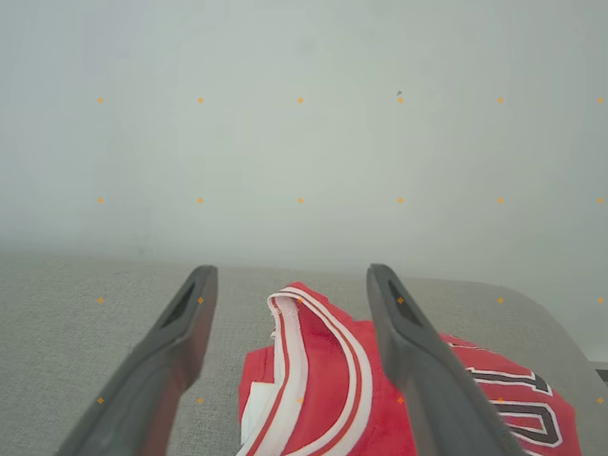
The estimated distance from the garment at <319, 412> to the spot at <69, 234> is 58.7 cm.
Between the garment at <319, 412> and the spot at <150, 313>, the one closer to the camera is the garment at <319, 412>.
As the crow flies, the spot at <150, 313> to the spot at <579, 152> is 59.6 cm.
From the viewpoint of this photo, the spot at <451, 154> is 53.9 cm away.
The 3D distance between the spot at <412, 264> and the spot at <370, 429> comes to 43.9 cm.
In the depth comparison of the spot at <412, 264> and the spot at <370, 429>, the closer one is the spot at <370, 429>.
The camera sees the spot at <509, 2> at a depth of 45.0 cm.
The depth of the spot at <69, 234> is 63.7 cm.
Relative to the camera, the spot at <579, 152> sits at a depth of 53.0 cm.
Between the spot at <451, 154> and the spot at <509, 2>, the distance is 19.1 cm.
